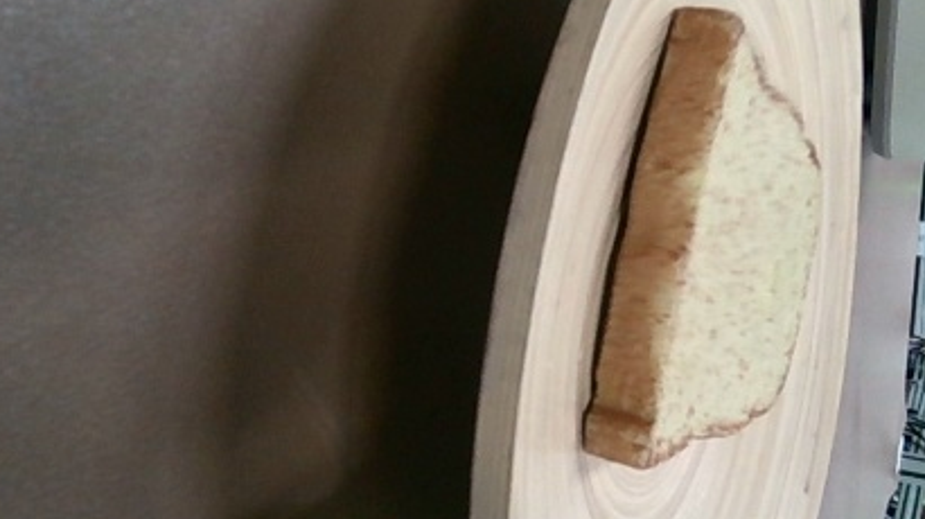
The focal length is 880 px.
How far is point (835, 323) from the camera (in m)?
0.411
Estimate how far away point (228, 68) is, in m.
0.132
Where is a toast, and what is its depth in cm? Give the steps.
Location: (711, 256)
Opposite edges: (671, 457), (754, 50)
Span in pixels = √((754 - 671)² + (457 - 50)²) = 415 px
Actual span ≈ 11.0 cm
Depth = focal length × actual span / span in pixels = 880 × 11.0 / 415 = 23.3 cm
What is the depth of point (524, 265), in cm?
13.8
